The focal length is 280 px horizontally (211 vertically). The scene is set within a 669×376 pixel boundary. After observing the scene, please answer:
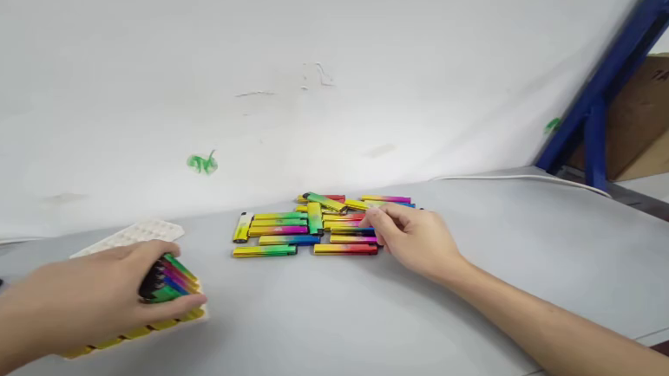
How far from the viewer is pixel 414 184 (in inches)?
21.08

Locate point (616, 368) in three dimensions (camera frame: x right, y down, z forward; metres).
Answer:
(0.193, 0.160, 0.155)

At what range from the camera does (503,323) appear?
0.685ft

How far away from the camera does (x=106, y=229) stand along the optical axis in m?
0.408

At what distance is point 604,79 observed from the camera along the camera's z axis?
48.7cm

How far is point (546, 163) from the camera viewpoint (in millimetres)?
581

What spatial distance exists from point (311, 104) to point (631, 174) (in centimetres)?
58.7

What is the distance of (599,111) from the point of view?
0.505 m

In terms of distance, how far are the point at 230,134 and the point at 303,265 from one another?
0.816 ft

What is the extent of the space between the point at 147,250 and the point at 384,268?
237 millimetres

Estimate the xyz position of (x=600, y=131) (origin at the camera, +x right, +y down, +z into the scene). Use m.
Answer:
(0.453, -0.120, 0.508)

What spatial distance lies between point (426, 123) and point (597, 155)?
1.073 ft

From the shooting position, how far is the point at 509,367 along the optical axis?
0.631 ft

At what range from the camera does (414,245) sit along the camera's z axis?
256mm

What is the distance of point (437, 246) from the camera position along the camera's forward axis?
0.254m

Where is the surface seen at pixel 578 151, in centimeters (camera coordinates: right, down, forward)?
(47.5, -8.7, 56.9)

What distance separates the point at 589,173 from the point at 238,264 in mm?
628
